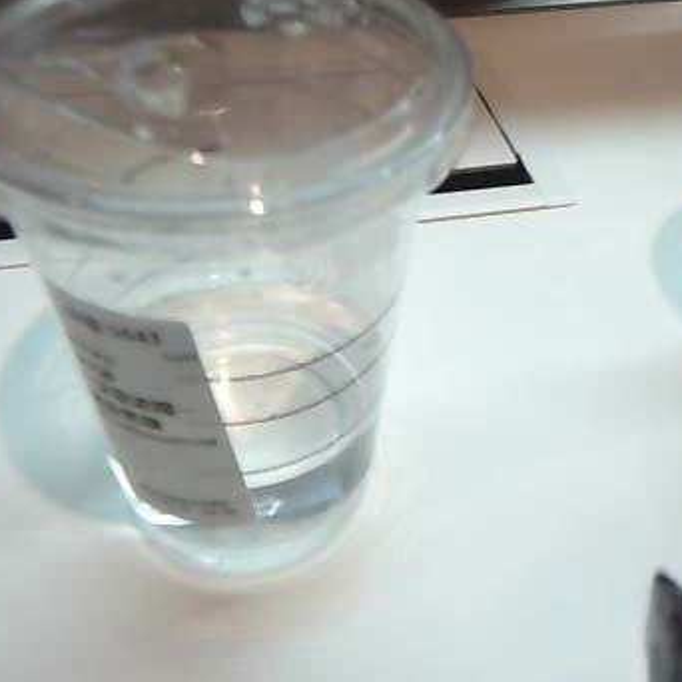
Prompt: Compared with the jaws, is the coffee cup at 204,266 on the left or the right?
Response: That's left.

Prompt: How far into the scene is the coffee cup at 204,266, counting from the camera?
Response: Close to 14.4 centimeters.

Prompt: Give the up/down error between the gripper's forward axis and the coffee cup at 204,266, measured in the wrist camera view.
Response: A correction of 0.7 centimeters up.

